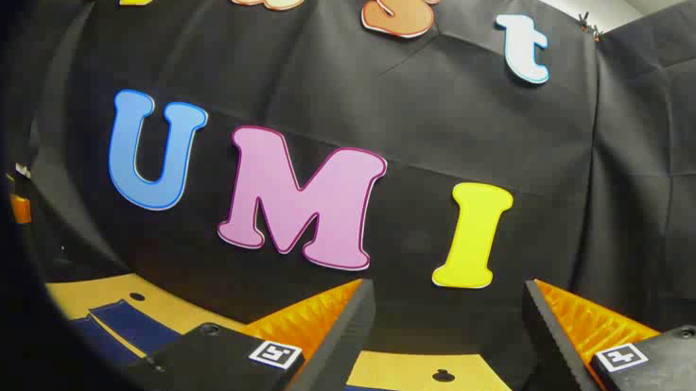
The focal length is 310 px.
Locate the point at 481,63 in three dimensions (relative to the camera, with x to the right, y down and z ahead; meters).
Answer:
(0.319, -0.372, 0.627)

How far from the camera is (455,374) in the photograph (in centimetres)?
59.4

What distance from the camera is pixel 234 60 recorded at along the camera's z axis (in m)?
0.62

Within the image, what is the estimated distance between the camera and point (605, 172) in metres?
0.61

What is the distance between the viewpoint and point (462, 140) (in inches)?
24.61

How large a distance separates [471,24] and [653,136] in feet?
2.08

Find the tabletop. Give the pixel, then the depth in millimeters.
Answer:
(399, 369), 610 millimeters

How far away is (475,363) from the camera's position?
0.65m

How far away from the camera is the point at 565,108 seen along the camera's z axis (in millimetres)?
645

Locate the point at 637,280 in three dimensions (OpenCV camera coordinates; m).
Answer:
(0.694, 0.306, 0.483)

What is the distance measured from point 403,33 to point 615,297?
3.231 ft

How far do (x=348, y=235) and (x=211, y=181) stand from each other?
32.9cm

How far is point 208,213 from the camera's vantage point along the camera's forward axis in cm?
63.5

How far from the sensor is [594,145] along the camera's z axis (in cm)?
64.7

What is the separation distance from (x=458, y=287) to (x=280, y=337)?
25.29 inches
